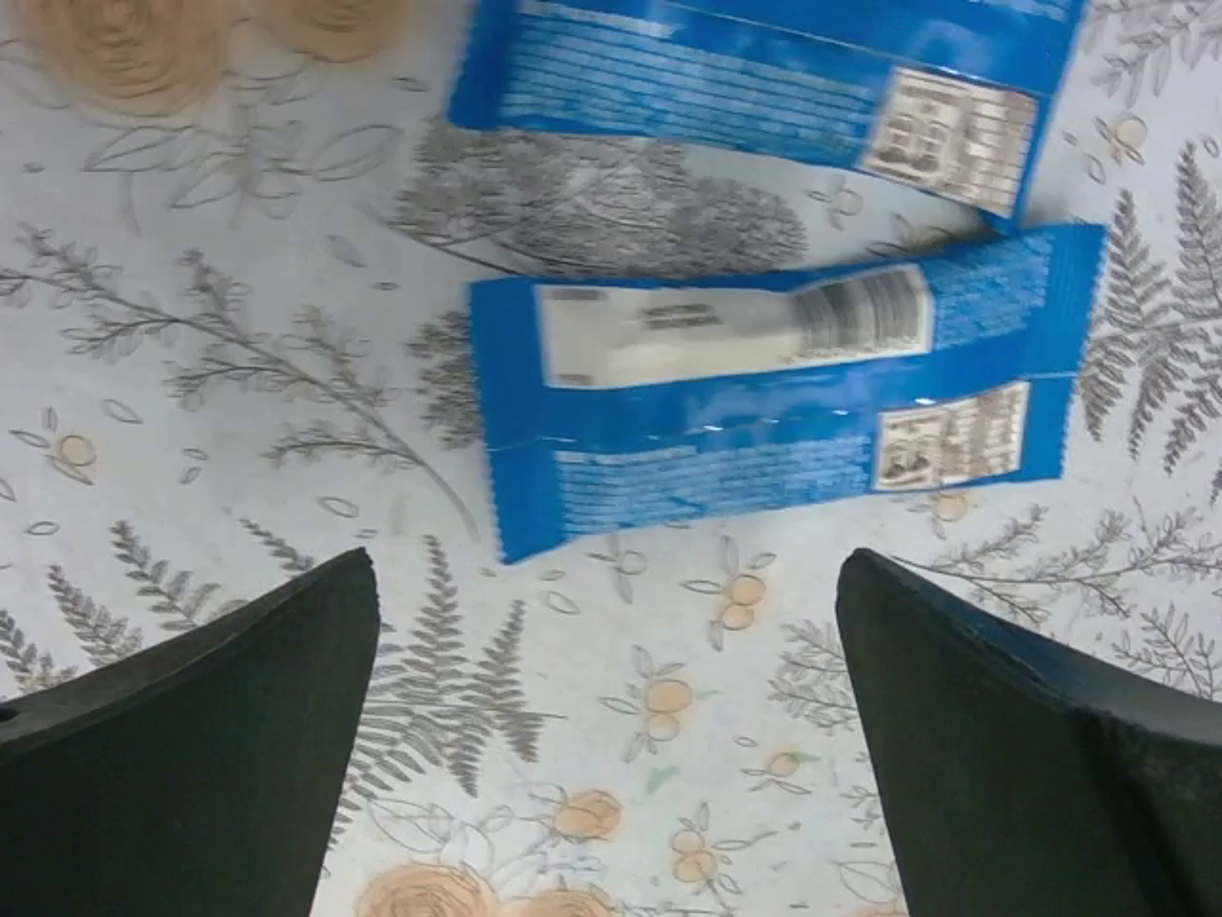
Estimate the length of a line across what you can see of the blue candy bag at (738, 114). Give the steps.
Physical size ≈ 12.3 cm
Edges: (447, 114), (1049, 114)
Size in the image = 1049 − 447 = 602 px
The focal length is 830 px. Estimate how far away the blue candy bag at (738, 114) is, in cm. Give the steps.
Distance = focal length × physical size / size in the image = 830 × 12.3 / 602 = 17.0 cm
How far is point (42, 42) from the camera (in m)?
0.160
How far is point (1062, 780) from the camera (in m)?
0.075
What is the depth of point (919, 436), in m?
0.197
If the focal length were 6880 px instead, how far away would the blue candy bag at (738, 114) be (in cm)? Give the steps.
Distance = focal length × physical size / size in the image = 6880 × 12.3 / 602 = 140.6 cm
